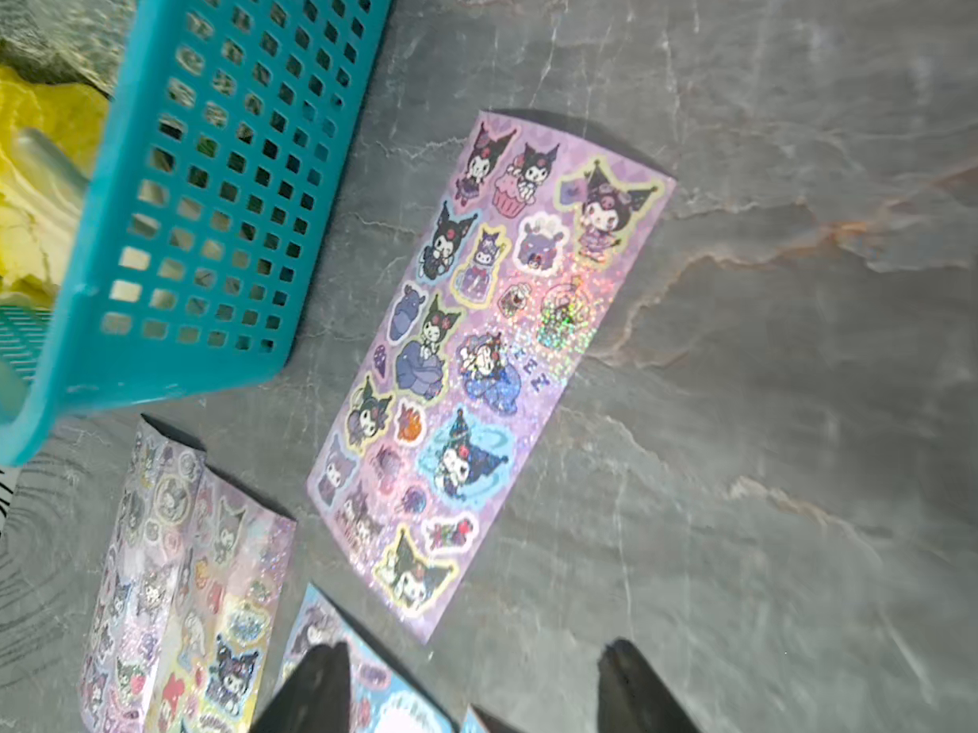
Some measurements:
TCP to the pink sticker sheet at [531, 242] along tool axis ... 4.9 inches
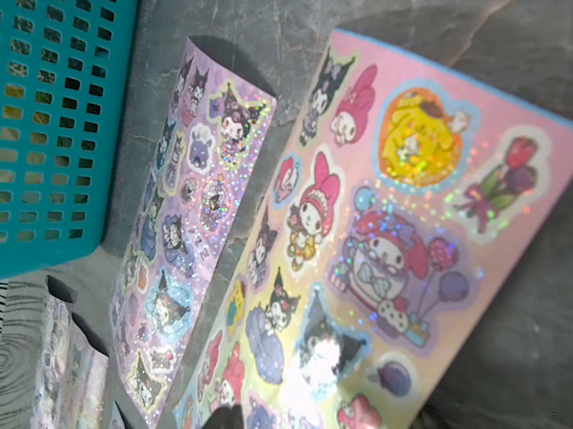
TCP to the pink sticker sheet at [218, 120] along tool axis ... 3.9 inches
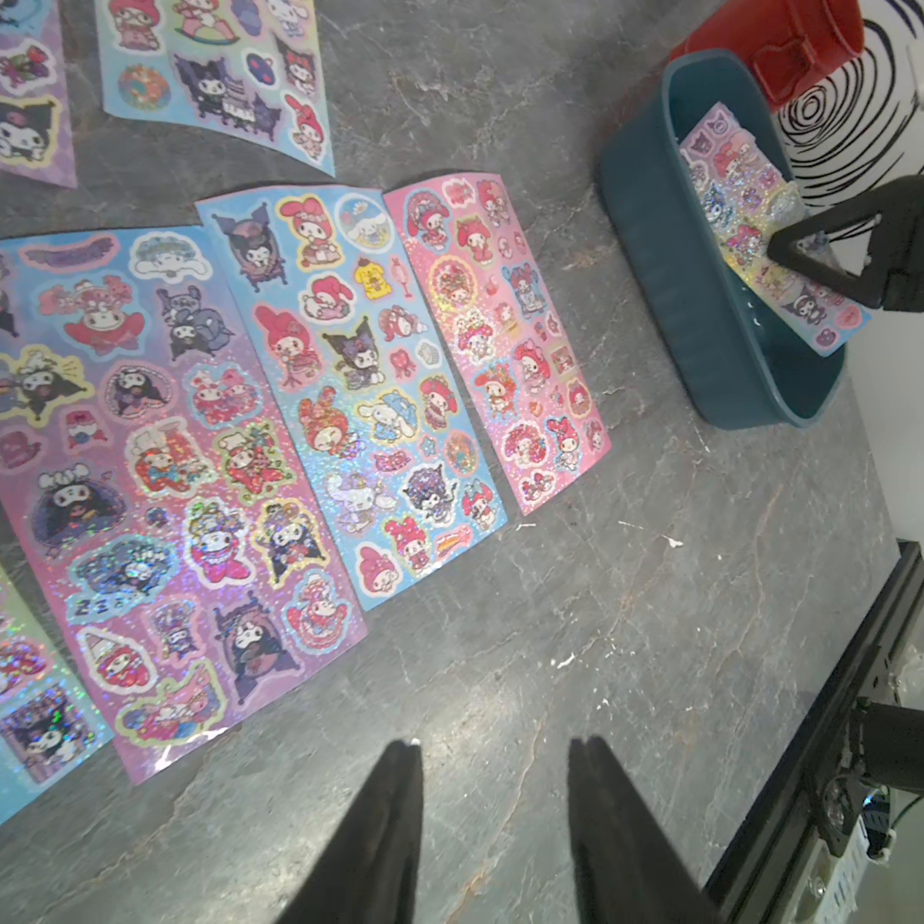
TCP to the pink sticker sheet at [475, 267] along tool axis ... 9.2 inches
